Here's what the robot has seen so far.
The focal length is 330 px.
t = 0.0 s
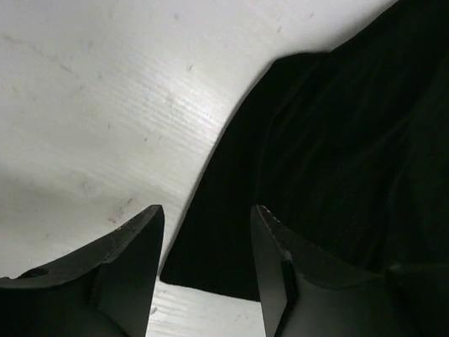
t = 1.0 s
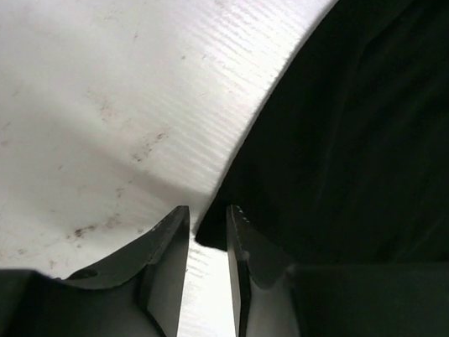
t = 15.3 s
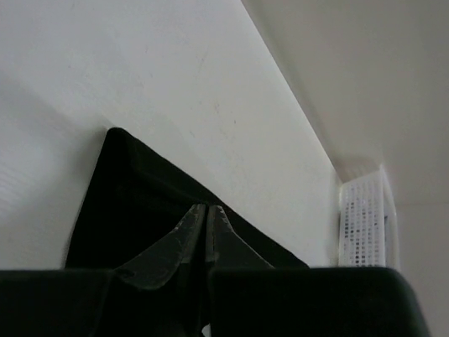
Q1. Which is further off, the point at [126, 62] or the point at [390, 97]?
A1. the point at [390, 97]

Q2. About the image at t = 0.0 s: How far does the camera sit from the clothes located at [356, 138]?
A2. about 24.4 cm

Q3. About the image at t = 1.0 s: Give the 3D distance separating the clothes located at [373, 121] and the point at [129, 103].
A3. about 11.5 cm

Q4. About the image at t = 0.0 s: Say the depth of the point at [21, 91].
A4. about 14.0 cm

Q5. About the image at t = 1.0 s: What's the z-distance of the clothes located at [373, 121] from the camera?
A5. about 16.0 cm

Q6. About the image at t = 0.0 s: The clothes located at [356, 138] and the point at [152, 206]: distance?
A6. about 17.1 cm

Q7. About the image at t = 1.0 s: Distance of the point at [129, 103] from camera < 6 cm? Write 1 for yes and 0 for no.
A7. 0

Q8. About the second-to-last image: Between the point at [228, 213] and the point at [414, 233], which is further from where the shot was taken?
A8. the point at [414, 233]

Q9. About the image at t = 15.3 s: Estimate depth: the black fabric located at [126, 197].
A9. about 27.4 cm

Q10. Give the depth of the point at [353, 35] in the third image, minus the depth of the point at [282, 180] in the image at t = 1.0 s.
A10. 39.2 cm

